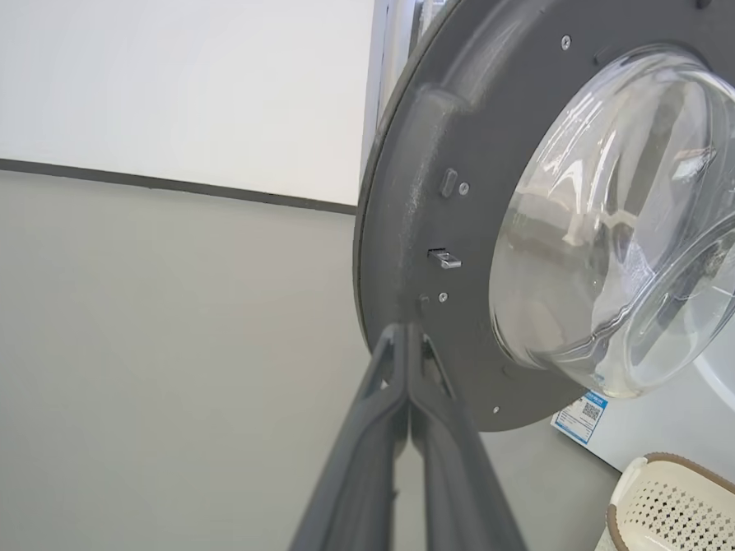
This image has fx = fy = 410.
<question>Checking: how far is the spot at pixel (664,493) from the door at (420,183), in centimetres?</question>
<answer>61.1 cm</answer>
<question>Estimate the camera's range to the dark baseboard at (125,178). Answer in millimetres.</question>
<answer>1587 mm</answer>
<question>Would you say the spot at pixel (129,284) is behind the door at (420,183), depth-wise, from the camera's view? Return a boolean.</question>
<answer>True</answer>
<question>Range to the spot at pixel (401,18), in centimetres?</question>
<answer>126.6 cm</answer>
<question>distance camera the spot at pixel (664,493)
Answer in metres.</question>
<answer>0.520 m</answer>
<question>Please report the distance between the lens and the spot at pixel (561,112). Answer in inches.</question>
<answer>9.3 in</answer>
